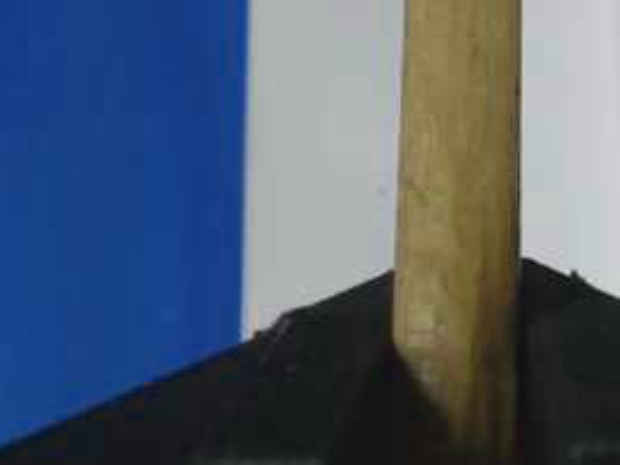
Which of these is closer to the viewer: pixel (20, 225) or pixel (275, 358)?
Closer: pixel (275, 358)
How far do you reckon pixel (273, 32) is from pixel (244, 44), in cm?
About 0.8 centimeters apart.
How long would a straight line from pixel (168, 134) to pixel (461, 313) be, in cm?
My estimate is 21.5 centimeters.
what depth is pixel (168, 134) at
Give it in cm.
33.5 centimeters or so.
Between pixel (616, 320) and pixel (20, 225), how far is it, in cm?
My estimate is 22.6 centimeters.
Depth-wise, pixel (461, 313) or pixel (244, 44): which comes first?
pixel (461, 313)
